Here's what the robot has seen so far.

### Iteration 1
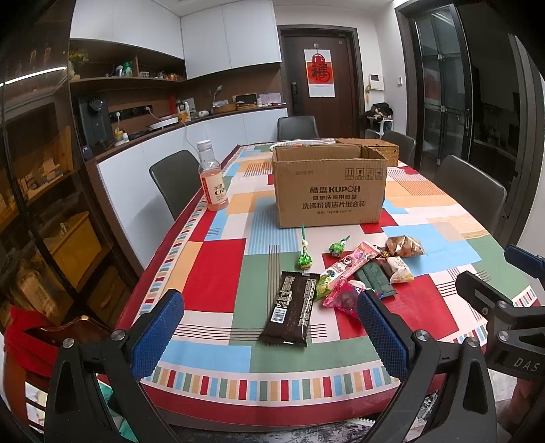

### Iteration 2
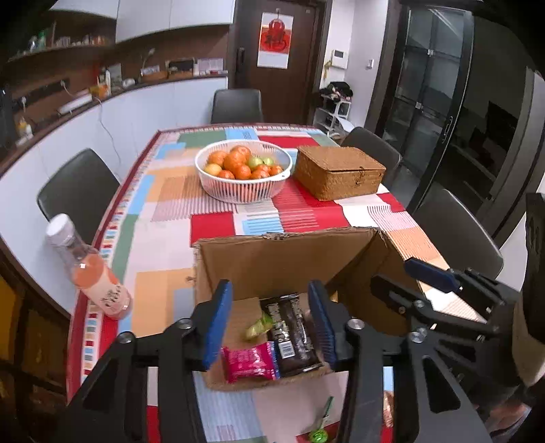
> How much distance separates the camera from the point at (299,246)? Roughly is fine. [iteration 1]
Depth: 0.40m.
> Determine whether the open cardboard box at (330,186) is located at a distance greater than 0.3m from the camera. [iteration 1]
Yes.
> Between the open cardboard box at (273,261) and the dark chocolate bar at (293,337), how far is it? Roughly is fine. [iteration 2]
Close to 0.11m.
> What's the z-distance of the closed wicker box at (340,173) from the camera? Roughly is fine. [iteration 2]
Roughly 0.49m from the viewpoint.
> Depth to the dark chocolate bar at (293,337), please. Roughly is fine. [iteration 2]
Approximately 0.26m.
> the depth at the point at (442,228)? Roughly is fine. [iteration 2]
0.52m.
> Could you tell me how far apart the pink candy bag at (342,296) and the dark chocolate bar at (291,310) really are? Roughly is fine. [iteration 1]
Close to 0.07m.
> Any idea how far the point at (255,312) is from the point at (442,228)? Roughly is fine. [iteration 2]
Best guess: 0.64m.
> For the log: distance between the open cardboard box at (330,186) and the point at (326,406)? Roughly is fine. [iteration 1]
Roughly 0.36m in a straight line.
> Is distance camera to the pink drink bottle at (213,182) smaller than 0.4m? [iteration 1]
No.
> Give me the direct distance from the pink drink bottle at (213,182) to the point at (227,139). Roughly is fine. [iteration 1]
About 1.80m, straight-line.
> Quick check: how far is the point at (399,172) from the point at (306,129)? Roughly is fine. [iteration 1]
Somewhere around 1.31m.
